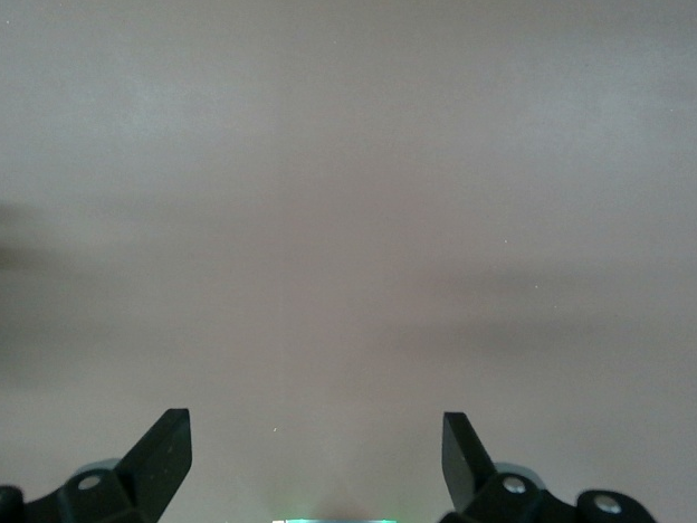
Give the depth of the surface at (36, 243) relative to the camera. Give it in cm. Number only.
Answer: 57.3
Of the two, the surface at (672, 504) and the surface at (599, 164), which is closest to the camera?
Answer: surface at (599, 164)
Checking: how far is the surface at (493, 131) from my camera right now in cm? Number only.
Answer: 55.6
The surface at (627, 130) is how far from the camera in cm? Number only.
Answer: 55.8
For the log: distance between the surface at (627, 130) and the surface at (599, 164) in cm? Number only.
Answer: 5.5
